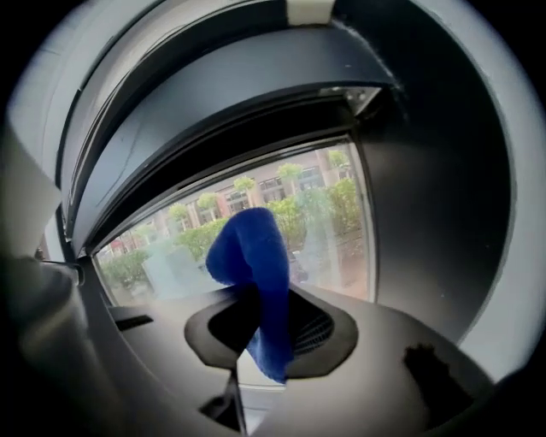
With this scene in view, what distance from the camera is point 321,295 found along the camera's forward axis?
74 millimetres

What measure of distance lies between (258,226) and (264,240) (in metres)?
0.013

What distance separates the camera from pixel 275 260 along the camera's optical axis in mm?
92

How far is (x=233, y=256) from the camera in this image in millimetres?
107

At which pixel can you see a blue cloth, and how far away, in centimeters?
(256, 255), 9.5 centimeters

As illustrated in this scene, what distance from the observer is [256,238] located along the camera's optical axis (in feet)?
0.322

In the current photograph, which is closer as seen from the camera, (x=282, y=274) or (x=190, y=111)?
(x=190, y=111)

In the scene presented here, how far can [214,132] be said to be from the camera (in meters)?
0.057

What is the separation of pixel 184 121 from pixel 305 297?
120 mm

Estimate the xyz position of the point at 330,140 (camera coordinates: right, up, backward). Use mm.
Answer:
(51, 70, -100)

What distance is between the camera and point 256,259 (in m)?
0.094

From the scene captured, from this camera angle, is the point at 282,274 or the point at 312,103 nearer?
the point at 312,103

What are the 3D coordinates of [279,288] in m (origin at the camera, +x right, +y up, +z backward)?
(0.005, -0.050, -0.085)

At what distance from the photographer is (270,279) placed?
0.087 metres

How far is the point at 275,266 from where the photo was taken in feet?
0.296

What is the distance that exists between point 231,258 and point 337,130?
0.139 metres

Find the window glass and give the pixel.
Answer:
[328, 225]
